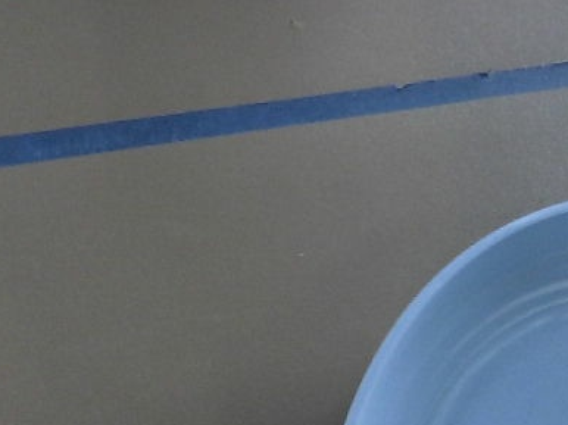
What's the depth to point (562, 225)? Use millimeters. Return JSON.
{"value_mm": 182}
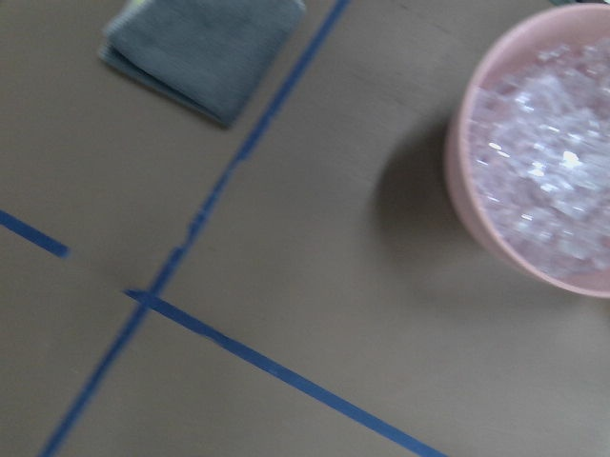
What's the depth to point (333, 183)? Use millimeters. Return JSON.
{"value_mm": 363}
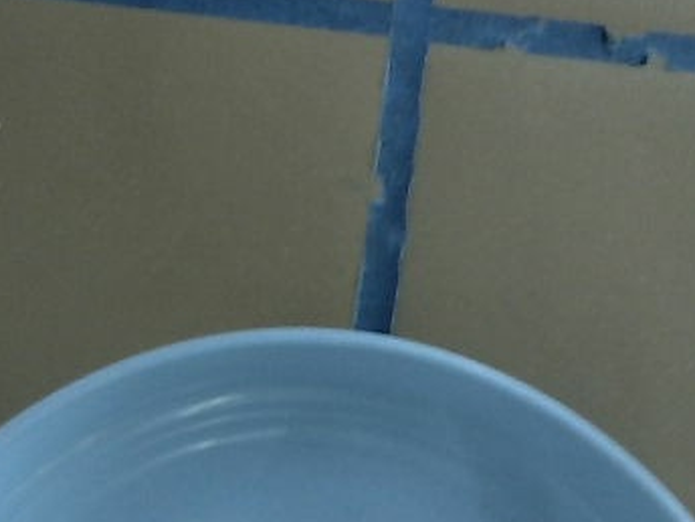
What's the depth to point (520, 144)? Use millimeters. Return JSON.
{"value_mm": 235}
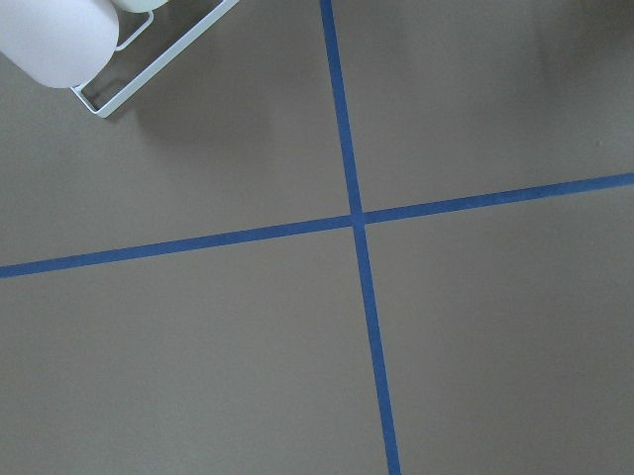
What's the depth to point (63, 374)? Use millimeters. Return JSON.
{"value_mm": 400}
